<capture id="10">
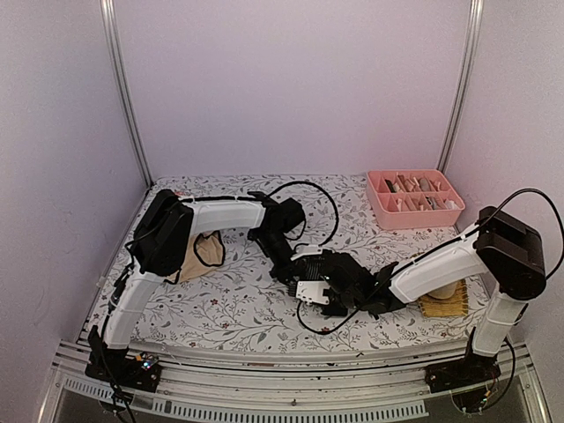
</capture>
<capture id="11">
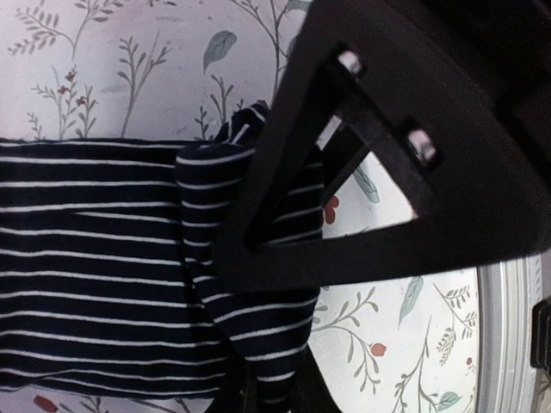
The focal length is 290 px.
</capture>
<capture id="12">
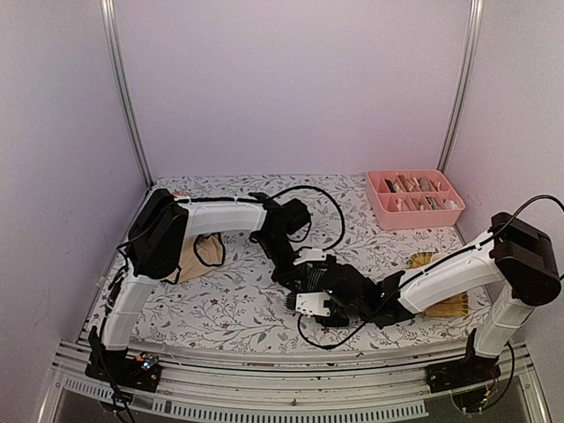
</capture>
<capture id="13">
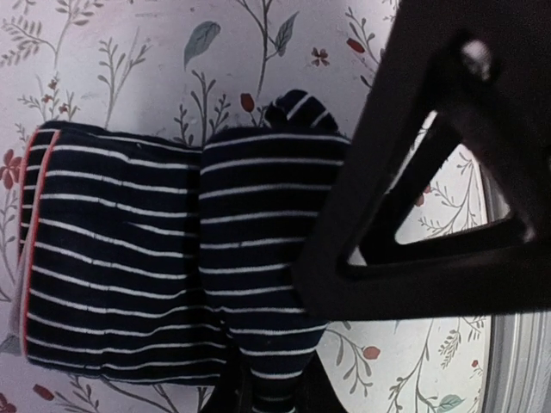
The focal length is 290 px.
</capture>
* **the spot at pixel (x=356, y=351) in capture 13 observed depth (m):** 0.12
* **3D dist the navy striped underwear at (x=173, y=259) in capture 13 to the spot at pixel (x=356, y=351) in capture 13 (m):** 0.09
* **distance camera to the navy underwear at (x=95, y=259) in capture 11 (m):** 0.08
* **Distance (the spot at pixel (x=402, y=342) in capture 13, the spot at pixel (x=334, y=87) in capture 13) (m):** 0.13
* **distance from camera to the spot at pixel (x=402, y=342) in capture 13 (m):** 0.13
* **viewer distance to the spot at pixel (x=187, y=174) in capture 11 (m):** 0.08
